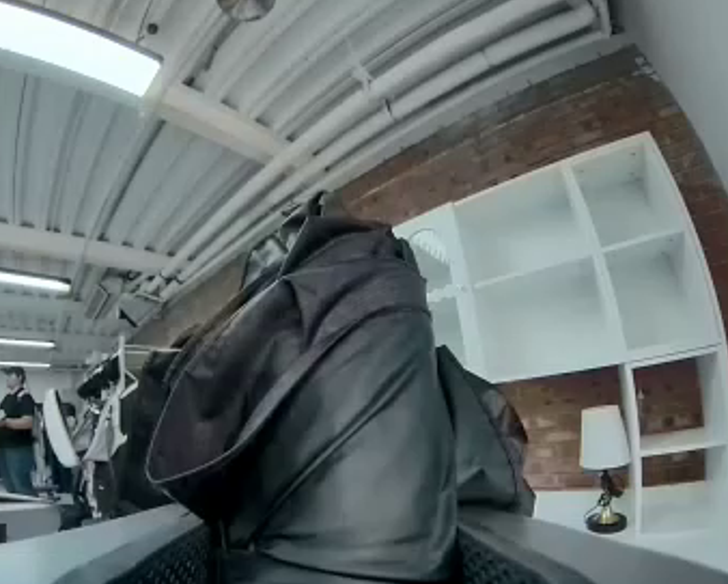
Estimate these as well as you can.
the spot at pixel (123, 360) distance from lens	2.4m
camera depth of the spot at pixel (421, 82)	1.4m
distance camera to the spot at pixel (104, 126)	1.5m
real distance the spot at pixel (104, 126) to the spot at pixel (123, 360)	1.9m
